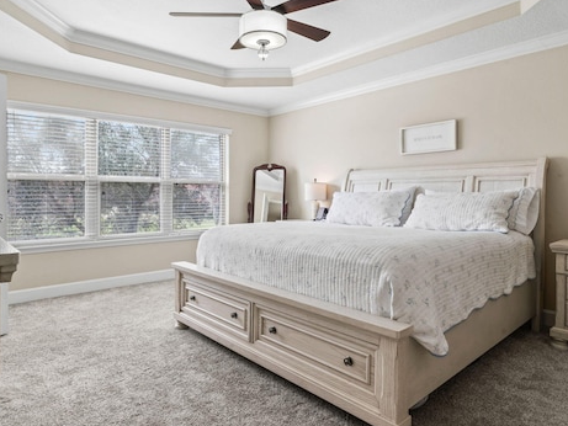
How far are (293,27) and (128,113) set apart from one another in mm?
2659

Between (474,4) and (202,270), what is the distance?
2.99 meters

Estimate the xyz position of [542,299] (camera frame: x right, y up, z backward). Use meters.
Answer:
(2.13, -0.71, -3.22)

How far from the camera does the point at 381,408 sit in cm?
173

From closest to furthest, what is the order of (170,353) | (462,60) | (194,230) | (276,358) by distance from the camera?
(276,358) → (170,353) → (462,60) → (194,230)

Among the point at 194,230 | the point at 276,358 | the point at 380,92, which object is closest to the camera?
the point at 276,358

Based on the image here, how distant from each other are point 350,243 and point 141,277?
11.4ft

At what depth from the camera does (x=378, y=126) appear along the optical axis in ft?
15.0

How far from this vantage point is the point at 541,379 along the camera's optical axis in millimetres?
2336

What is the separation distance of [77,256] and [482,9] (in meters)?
4.63

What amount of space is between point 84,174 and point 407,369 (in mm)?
4016

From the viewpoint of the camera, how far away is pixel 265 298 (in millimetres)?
2315

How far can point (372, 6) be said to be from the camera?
10.1 feet

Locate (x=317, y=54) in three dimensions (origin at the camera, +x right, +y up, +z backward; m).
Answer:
(0.36, 1.72, -4.12)

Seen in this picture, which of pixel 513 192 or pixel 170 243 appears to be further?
pixel 170 243

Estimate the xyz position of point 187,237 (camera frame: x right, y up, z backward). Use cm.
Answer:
(-133, -33, -527)

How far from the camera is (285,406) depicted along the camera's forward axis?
2.04m

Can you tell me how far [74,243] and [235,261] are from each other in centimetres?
254

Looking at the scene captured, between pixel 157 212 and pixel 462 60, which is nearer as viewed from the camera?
pixel 462 60

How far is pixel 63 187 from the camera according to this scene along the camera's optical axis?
4.22 meters

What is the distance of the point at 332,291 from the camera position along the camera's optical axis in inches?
80.2

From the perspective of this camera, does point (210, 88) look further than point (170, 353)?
Yes

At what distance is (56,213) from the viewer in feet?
13.7
